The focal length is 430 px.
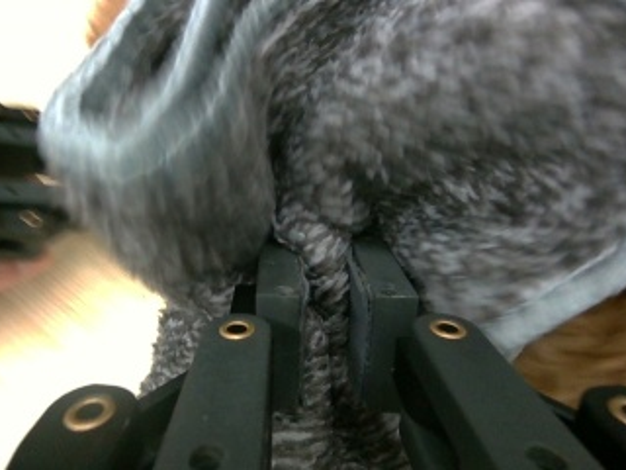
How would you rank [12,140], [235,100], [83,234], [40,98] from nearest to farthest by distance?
1. [235,100]
2. [12,140]
3. [83,234]
4. [40,98]

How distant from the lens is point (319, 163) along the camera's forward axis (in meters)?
0.089

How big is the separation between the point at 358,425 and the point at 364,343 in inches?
1.01

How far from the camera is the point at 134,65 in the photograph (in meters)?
0.081

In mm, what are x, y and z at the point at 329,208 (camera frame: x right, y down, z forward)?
(3, -6, 93)

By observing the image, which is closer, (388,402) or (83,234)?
(388,402)

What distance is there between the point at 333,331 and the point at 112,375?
128 millimetres

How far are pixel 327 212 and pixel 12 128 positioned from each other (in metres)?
0.161

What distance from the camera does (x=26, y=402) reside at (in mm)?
174

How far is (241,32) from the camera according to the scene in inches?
2.96

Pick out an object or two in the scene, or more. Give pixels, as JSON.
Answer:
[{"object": "grey knit garment", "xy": [491, 147]}]

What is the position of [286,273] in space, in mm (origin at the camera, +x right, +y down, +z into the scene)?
(-5, 8, 84)

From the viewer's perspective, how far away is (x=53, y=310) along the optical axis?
0.191 metres

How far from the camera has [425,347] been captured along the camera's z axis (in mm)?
67

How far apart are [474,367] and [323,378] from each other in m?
0.036

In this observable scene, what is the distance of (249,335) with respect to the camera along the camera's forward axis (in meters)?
0.068

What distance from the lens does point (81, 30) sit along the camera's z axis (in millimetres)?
277

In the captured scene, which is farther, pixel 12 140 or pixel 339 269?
pixel 12 140
